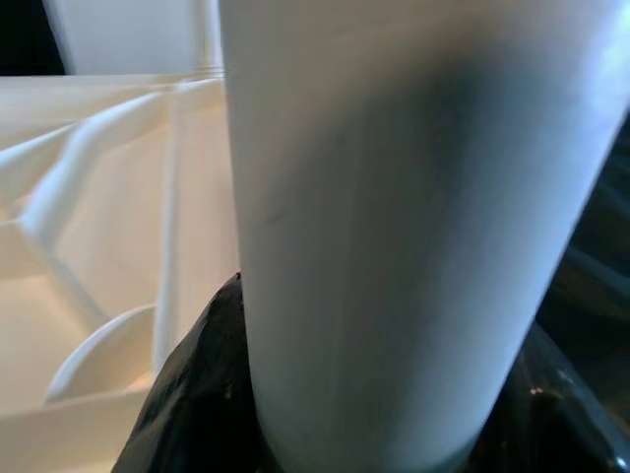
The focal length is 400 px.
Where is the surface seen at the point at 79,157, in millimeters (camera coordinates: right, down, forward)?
(-158, -49, 266)

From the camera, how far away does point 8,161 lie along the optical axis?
25.1 centimetres

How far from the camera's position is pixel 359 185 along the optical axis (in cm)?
4.7

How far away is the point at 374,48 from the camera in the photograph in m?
0.042

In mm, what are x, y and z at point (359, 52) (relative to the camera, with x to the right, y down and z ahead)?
(5, -19, 42)

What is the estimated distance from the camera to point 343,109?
0.146 feet

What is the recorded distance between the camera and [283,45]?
0.046 meters

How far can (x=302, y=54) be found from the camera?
4.5 cm

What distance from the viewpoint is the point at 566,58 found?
43 millimetres

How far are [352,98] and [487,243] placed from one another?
0.025 meters

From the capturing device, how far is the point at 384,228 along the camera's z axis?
1.93 inches

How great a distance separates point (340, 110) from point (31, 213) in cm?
21.5

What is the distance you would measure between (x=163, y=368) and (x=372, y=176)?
0.044 meters

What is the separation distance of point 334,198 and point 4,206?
233 millimetres

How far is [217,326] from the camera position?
6.4cm

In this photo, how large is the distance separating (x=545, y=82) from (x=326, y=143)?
2.5 centimetres

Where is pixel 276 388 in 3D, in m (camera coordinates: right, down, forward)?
(-0.006, 0.022, 0.056)
